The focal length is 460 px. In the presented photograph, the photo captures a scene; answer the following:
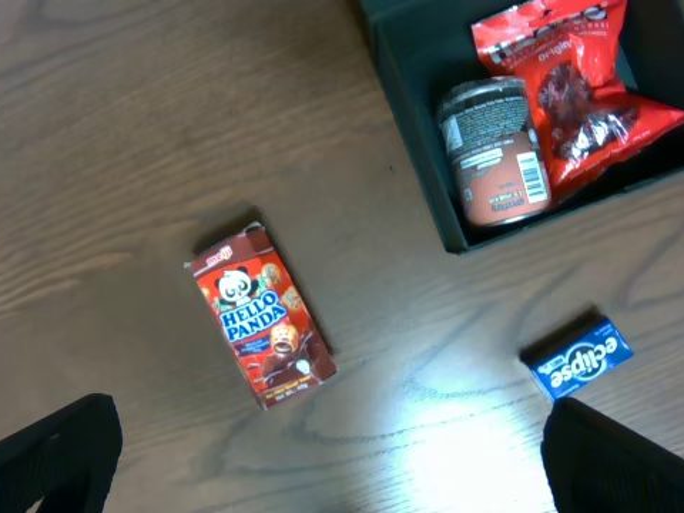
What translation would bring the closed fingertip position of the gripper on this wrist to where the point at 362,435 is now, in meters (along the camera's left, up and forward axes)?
(-0.023, -0.131, 0.330)

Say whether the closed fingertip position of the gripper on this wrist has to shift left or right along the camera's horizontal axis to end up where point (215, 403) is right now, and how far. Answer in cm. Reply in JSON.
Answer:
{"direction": "left", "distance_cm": 11.6}

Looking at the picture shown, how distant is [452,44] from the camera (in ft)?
1.314

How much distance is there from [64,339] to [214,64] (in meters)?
0.306

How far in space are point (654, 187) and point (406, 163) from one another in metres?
0.210

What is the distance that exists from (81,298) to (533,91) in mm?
450

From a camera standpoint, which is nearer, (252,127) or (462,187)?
(462,187)

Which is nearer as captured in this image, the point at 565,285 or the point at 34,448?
the point at 34,448

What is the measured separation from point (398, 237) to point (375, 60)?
15.6 cm

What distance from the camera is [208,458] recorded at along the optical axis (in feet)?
1.437

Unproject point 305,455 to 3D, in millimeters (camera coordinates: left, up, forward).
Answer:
(34, -186, 430)

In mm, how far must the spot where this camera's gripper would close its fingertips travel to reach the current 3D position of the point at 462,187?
294

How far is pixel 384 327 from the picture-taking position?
421 mm

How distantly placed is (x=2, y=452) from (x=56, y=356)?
0.454 meters

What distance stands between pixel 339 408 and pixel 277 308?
118 millimetres

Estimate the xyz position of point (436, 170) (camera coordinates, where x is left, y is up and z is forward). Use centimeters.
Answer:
(-6.8, 6.3, 33.8)

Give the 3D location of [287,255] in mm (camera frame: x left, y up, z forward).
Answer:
(51, 1, 427)

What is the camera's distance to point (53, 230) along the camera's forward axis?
44.6 cm

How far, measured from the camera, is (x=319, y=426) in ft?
1.406

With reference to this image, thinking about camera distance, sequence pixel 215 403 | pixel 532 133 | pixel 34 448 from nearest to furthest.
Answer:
pixel 34 448, pixel 532 133, pixel 215 403

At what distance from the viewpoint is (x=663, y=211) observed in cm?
39.9

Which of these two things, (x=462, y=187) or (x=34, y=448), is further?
(x=462, y=187)

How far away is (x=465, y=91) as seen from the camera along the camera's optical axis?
1.123 feet

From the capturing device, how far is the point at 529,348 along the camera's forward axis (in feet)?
1.350

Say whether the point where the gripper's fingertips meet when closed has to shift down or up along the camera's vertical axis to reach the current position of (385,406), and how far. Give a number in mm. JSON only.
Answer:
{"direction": "down", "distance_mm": 103}

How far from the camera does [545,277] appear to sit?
1.341 ft

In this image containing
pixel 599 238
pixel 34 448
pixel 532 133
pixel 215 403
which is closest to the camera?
pixel 34 448
